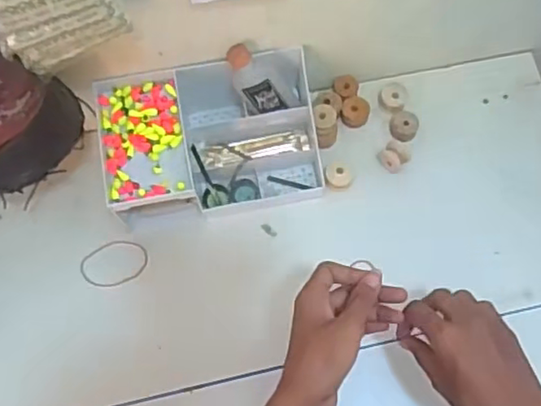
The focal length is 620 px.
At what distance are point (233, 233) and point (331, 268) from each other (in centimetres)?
21.0

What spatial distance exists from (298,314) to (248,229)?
237 millimetres

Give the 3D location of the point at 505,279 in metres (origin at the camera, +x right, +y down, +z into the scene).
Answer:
(0.267, 0.087, 0.698)

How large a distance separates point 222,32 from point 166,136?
123 mm

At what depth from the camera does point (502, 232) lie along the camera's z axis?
706 mm

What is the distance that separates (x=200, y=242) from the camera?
71.8 centimetres

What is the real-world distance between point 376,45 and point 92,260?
0.407 meters

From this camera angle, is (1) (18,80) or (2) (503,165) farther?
(2) (503,165)

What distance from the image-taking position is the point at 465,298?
54.1cm

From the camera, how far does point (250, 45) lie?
0.658m

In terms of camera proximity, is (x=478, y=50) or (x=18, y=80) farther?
(x=478, y=50)

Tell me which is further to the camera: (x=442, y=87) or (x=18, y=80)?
(x=442, y=87)

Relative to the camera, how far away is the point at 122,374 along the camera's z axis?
696mm

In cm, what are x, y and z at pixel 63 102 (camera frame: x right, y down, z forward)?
(-19.9, -9.7, 61.1)

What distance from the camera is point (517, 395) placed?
465mm

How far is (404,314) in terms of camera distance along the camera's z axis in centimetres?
53.3

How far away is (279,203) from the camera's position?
0.720m

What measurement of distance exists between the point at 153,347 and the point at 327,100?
1.155 feet

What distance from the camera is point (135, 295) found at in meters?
0.707

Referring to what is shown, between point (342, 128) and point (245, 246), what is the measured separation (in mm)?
186

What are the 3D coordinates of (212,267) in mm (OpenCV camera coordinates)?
(-66, 75, 720)
